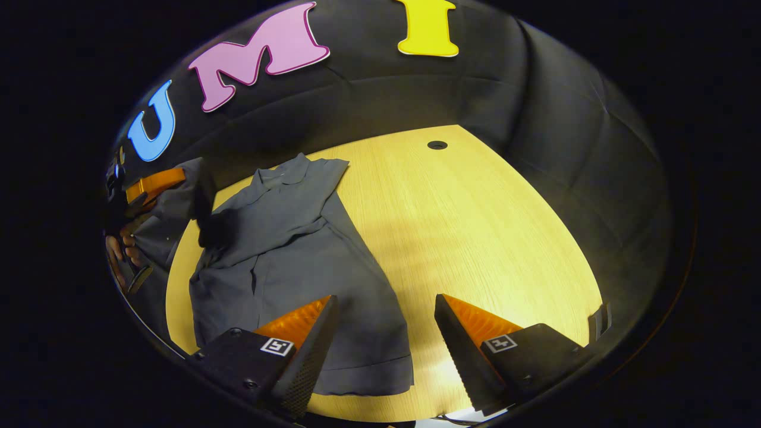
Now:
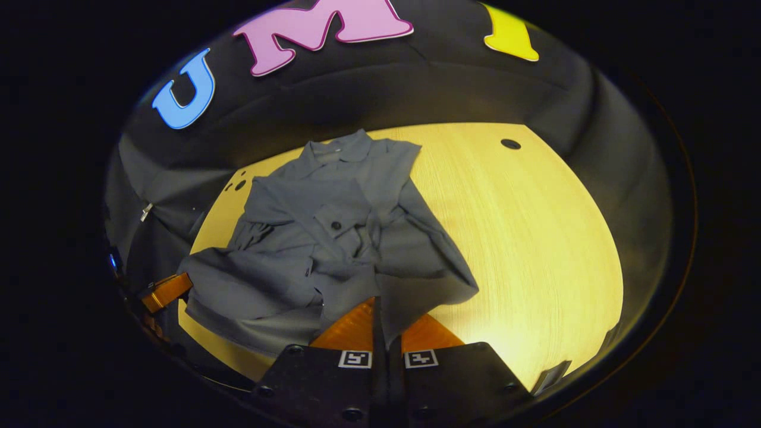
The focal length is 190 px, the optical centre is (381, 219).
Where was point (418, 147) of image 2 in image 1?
[346, 163]
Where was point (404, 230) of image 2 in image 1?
[325, 237]
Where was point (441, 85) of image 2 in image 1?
[364, 101]
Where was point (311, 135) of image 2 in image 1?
[263, 162]
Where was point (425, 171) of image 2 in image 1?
[350, 183]
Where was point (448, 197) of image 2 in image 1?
[367, 203]
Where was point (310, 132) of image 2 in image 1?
[261, 160]
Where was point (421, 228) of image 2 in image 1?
[338, 234]
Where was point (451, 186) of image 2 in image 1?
[371, 194]
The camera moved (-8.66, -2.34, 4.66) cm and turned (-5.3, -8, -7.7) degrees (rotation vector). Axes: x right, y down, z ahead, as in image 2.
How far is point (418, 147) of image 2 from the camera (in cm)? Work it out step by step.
In image 1: (346, 163)
Lens distortion: too large to triangulate
Estimated depth: about 39.6 cm
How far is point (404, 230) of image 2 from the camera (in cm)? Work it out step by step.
In image 1: (325, 237)
Lens distortion: small
With the camera's turn undone = (325, 237) rotated by (5.3, 8, 7.7) degrees = (352, 213)
Shift in x = 352 - 404 = -52 px
Pixels from centre = 352 - 381 = -29 px
Depth = (focal length * move right - pixels from centre * move ahead) / shift = (190 * (-8.66) - (-29) * 4.66) / (-52) = (-1645.4 - (-135.14)) / (-52) = -1510.26 / (-52) = 29.0 cm
